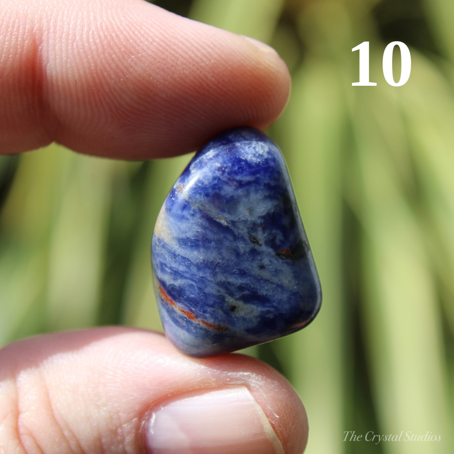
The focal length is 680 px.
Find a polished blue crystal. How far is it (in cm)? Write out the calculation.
Pixel: (233, 249)
Edges: (228, 351), (240, 128)
Apparent span = sqrt((240 - 228)**2 + (351 - 128)**2) = 223 px
Actual span ~ 2.6 cm
Depth = focal length * actual span / apparent span = 680 * 2.6 / 223 = 7.9 cm
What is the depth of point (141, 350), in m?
0.084
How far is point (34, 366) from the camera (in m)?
0.082
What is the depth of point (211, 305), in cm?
7.9
